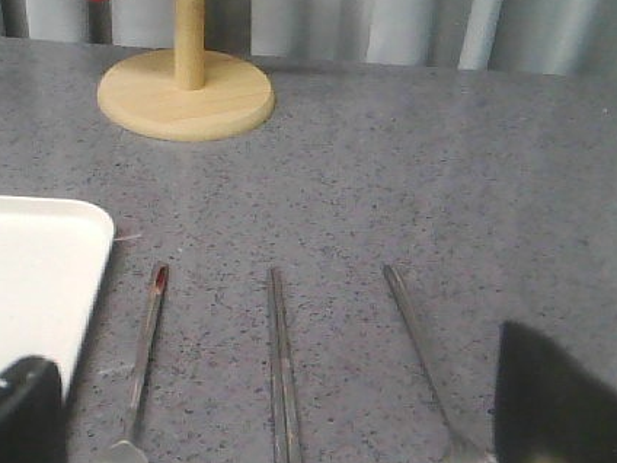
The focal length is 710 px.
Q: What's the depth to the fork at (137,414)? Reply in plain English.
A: Roughly 35.2 centimetres.
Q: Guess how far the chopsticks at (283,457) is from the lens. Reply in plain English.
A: I'd say 34.0 centimetres.
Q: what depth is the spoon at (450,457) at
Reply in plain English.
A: About 35.1 centimetres.
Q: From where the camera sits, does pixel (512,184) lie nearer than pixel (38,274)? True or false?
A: False.
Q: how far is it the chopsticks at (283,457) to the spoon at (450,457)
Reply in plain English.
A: I get 8.0 centimetres.
